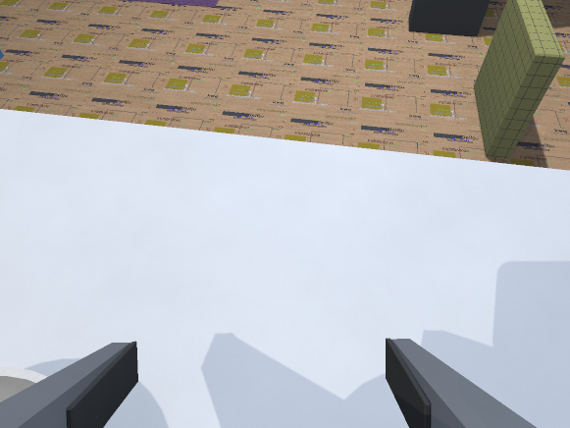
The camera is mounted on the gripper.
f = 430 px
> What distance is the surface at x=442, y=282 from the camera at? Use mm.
It's about 196 millimeters away.
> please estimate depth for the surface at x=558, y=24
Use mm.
Approximately 1835 millimeters.
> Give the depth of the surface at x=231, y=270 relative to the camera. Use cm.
Looks like 20.2 centimeters.
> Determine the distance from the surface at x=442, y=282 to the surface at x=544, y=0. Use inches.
It's about 92.2 inches.
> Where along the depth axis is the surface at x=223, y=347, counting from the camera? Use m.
Estimated at 0.179 meters.
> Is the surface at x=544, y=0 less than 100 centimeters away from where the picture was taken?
Nope.
